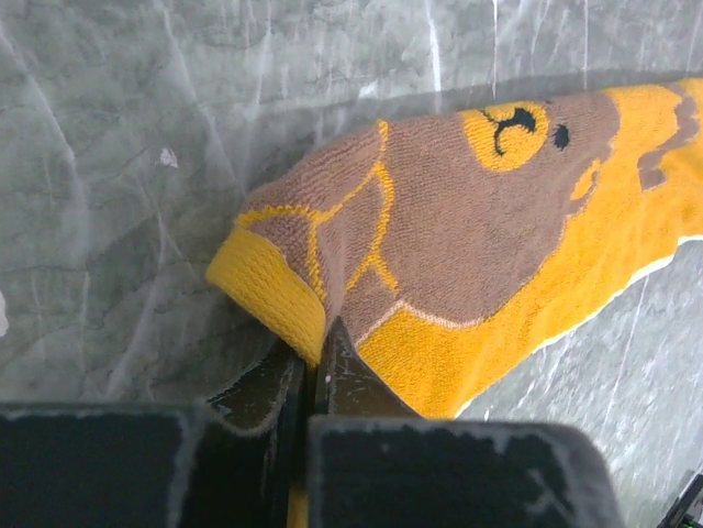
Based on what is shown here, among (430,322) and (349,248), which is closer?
(349,248)

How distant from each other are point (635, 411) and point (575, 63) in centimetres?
30.4

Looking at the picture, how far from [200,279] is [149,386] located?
0.031 meters

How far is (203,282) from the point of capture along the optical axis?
129 mm

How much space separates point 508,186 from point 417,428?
0.562ft

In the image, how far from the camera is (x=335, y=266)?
0.459 feet

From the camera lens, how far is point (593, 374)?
0.320 meters

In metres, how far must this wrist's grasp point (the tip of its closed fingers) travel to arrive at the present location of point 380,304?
0.025

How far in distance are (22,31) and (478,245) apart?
6.13 inches

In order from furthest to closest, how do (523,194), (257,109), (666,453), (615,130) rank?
(666,453), (615,130), (523,194), (257,109)

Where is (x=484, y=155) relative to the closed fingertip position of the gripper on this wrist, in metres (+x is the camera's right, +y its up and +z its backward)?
(0.058, 0.058, -0.025)

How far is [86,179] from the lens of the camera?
0.106m

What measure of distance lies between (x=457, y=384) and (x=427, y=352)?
0.028 meters

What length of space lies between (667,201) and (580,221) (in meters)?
0.107

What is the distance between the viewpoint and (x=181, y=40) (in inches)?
4.43

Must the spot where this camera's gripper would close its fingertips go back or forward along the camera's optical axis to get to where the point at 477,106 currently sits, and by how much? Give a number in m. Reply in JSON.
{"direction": "forward", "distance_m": 0.038}

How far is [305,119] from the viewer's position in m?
0.139

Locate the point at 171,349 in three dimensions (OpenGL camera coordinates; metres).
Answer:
(-0.049, -0.023, -0.127)

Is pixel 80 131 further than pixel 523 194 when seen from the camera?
No

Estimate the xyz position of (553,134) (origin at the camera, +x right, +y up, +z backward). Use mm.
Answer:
(82, 53, -195)

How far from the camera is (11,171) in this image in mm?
96

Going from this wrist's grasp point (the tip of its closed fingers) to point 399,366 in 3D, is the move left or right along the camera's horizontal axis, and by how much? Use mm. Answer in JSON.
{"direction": "right", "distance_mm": 27}

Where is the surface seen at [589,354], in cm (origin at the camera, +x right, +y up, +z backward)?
(15.4, -5.9, -30.8)

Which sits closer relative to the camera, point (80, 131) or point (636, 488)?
point (80, 131)

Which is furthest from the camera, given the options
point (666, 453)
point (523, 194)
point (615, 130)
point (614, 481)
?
point (666, 453)

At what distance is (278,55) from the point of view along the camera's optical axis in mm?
129

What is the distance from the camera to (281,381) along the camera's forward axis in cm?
9.0
